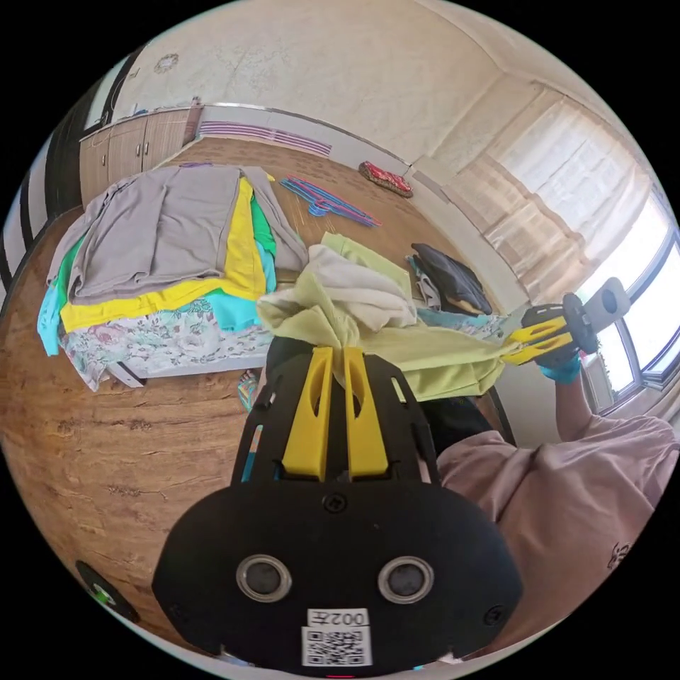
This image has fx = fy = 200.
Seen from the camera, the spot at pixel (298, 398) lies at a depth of 9 cm.
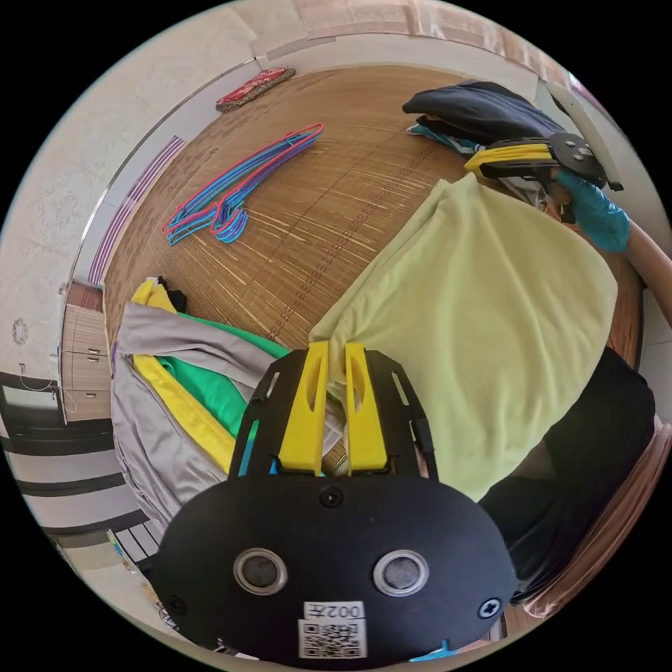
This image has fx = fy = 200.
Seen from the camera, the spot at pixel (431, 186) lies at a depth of 23 cm.
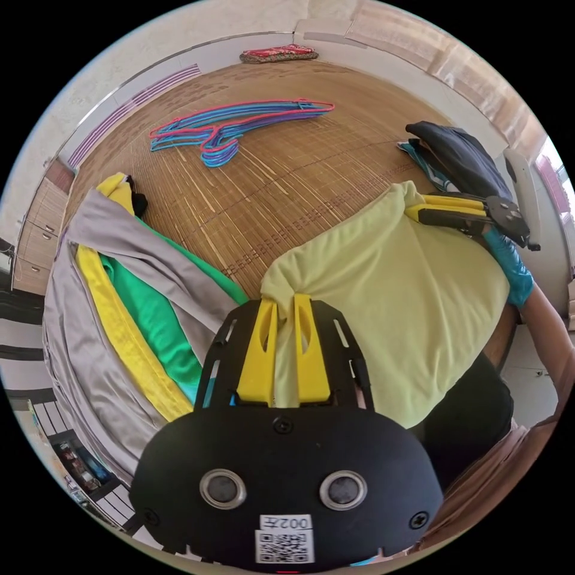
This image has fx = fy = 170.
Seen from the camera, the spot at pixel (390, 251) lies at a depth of 21 cm.
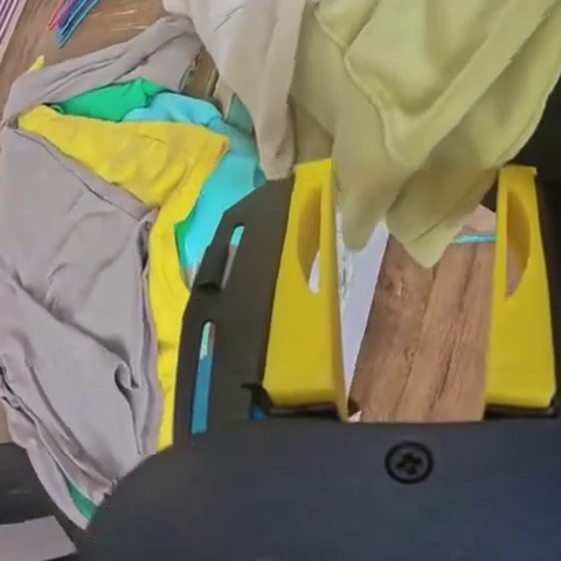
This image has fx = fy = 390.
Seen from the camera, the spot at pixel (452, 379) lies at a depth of 76 cm.
